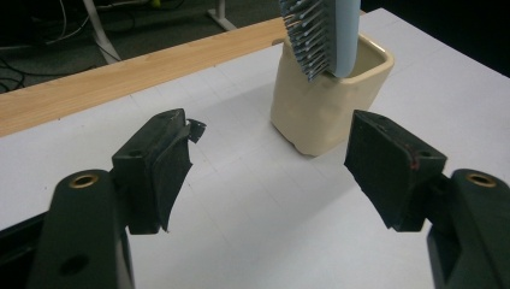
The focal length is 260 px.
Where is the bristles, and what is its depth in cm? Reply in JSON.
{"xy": [307, 36], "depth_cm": 16.2}
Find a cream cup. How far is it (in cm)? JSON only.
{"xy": [325, 105], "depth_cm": 22.3}
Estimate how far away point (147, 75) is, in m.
0.377
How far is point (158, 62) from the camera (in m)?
0.398
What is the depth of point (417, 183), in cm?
7.6
